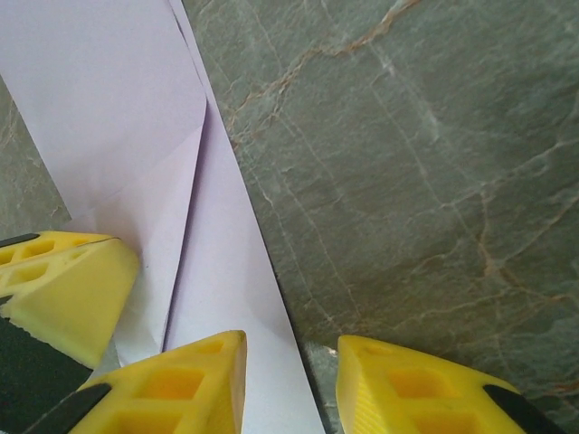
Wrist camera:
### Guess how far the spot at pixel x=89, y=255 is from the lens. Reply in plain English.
116 mm.

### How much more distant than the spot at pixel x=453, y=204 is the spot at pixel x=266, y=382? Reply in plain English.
Close to 39 mm.

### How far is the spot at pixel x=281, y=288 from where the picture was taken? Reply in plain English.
That's 99 mm.

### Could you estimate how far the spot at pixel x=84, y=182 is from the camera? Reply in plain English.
Looks like 150 mm.

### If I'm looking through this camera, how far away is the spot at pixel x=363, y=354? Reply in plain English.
The camera is 76 mm from the spot at pixel x=363, y=354.

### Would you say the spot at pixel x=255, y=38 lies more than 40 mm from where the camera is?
yes

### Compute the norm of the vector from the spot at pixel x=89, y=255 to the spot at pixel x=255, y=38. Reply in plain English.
~87 mm

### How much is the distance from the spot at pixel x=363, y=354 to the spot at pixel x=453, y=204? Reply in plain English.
It's about 37 mm.

